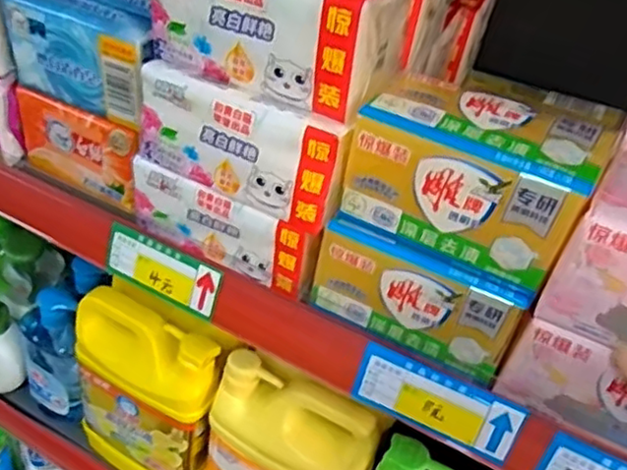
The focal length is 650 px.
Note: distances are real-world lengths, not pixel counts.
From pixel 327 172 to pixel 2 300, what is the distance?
51.0 centimetres

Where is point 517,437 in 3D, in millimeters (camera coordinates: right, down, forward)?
(105, 107, 357)

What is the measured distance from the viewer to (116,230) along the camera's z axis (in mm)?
423

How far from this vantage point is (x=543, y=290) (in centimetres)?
32.0

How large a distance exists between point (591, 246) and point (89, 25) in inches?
11.06

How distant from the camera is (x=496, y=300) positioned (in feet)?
1.088

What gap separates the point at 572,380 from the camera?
1.092 feet

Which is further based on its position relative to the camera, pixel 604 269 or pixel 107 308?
pixel 107 308

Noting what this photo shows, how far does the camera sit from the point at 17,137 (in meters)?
0.445

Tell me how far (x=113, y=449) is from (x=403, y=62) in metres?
0.490

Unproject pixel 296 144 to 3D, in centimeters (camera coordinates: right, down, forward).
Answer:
(-1.0, -4.4, 32.8)

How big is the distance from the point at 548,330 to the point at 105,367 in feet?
1.323

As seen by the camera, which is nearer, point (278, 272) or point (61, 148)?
point (278, 272)

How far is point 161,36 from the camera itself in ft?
1.146

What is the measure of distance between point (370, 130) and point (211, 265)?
0.472ft

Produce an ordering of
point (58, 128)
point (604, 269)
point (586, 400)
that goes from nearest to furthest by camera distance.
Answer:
1. point (604, 269)
2. point (586, 400)
3. point (58, 128)

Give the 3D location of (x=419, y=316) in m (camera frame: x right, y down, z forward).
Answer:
(0.054, 0.044, 0.355)

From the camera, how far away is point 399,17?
0.331 meters

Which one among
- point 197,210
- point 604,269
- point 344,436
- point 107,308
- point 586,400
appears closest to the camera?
point 604,269

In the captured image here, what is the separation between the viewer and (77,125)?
16.15 inches

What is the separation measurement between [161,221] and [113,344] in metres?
0.215

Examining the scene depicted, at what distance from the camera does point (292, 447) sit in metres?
0.518

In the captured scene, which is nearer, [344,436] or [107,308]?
[344,436]
